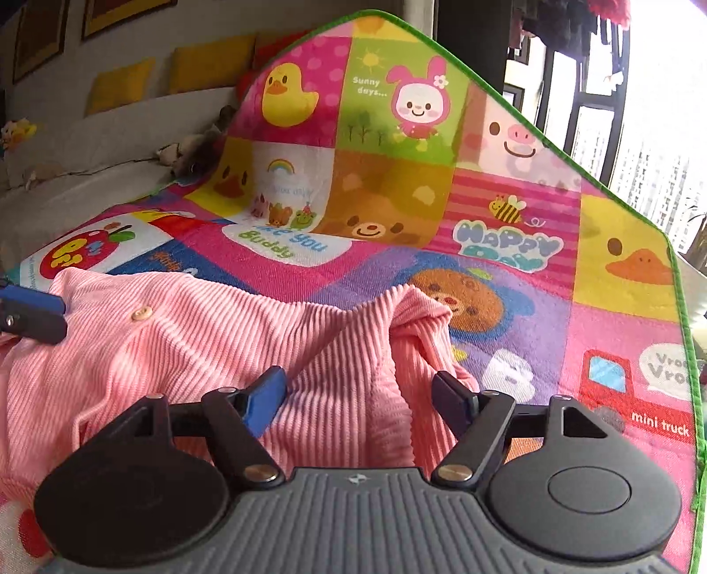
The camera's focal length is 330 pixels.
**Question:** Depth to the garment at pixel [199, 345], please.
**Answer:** Estimated at 5.4 in.

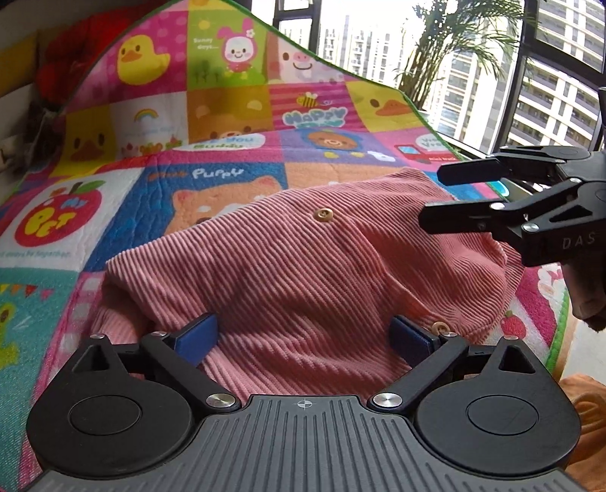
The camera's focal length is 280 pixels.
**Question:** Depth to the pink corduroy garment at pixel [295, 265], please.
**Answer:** Estimated at 6.0 in.

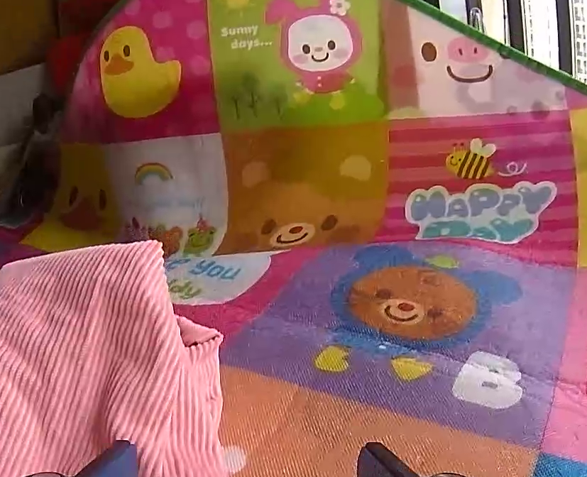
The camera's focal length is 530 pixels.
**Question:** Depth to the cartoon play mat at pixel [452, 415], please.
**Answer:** Estimated at 9.6 in.

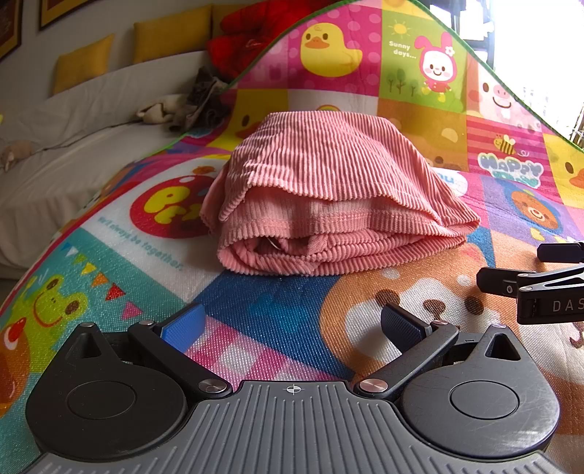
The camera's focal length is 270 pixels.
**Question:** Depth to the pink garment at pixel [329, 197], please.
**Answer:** Estimated at 6.7 in.

